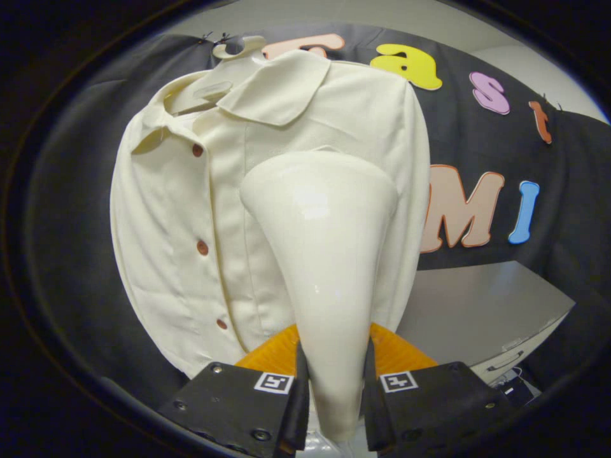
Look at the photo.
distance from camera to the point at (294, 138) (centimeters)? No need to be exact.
15
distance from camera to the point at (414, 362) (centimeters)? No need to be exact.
7
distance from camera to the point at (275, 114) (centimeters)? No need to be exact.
15
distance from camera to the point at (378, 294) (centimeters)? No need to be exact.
18
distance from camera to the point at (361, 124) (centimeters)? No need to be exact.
15
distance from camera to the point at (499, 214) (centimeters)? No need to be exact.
48
